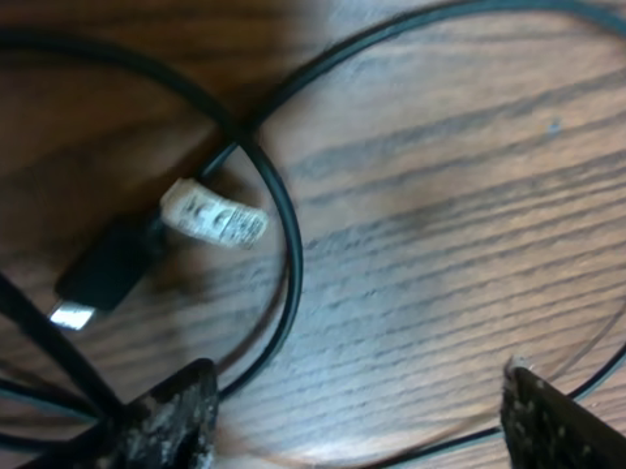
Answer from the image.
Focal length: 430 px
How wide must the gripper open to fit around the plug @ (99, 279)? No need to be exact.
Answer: 12 mm
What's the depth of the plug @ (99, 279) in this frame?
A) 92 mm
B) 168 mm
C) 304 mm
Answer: A) 92 mm
